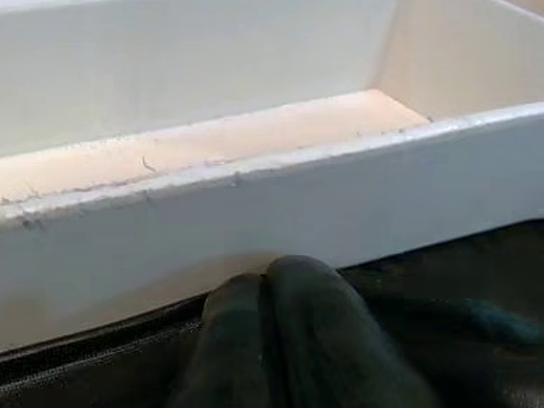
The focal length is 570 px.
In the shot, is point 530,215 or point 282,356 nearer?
point 282,356

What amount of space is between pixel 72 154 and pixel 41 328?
5.1cm

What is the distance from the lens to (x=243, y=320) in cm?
7.3

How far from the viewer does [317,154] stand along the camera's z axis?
80 mm

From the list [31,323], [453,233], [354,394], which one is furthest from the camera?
[453,233]

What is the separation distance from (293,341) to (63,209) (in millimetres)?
32

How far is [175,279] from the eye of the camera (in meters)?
0.089

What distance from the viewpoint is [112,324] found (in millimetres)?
93

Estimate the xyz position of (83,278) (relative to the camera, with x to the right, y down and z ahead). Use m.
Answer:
(-0.027, 0.011, 0.079)

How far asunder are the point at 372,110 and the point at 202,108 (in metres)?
0.046

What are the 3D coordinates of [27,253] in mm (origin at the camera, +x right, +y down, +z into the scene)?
(-31, 6, 69)

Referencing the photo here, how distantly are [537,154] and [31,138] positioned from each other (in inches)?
3.97

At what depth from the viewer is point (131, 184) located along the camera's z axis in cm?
7.1

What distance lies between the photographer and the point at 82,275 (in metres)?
0.078

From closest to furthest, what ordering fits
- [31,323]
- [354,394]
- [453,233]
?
[354,394] < [31,323] < [453,233]

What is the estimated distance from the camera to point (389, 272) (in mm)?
110

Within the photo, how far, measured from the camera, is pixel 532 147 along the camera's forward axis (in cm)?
10.2

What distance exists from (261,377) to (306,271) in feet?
0.062

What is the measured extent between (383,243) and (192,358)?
0.049 metres

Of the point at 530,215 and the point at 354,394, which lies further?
the point at 530,215

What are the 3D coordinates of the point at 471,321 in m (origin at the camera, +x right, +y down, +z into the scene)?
(0.036, 0.022, 0.106)

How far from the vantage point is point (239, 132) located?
141 millimetres

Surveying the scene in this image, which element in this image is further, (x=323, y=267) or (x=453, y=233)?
(x=453, y=233)
